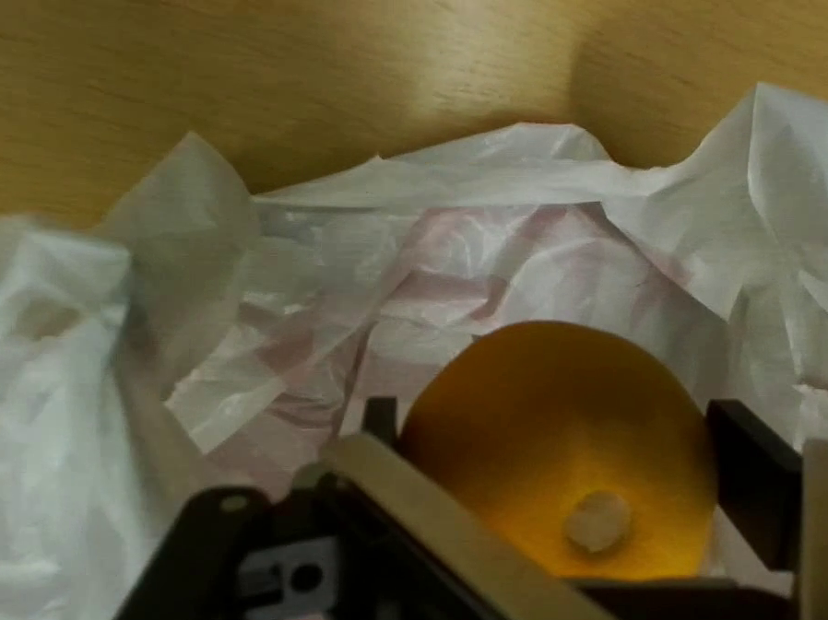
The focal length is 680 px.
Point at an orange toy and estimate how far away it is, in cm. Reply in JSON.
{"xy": [554, 420], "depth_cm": 13.4}
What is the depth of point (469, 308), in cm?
30.8
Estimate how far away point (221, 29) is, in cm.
23.9
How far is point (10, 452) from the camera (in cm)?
16.0
